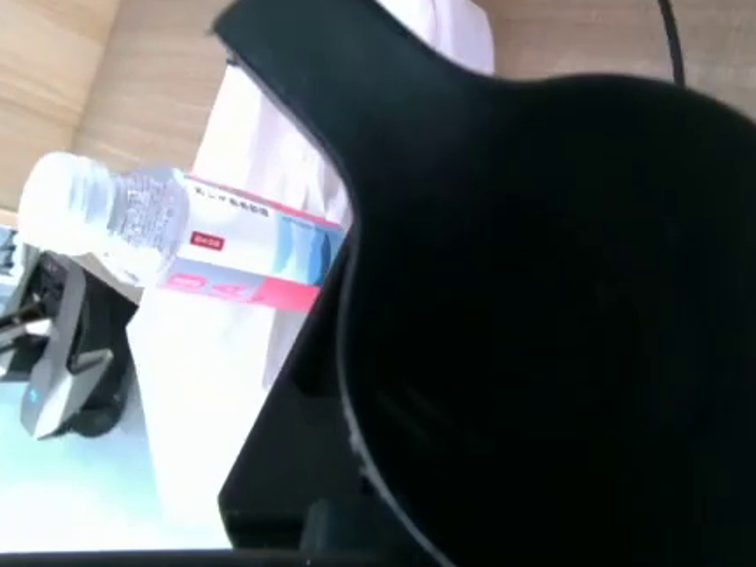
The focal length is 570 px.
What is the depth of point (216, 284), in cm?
27.1
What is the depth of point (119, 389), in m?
1.714
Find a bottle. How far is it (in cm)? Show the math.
Position in the image: (184, 235)
Edges: (158, 286), (195, 178)
Size in the image = sqrt((195 - 158)^2 + (286 - 178)^2) = 114 px
Physical size: about 5.1 cm
Depth = focal length * physical size / size in the image = 570 * 5.1 / 114 = 25.5 cm
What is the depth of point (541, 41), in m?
0.349
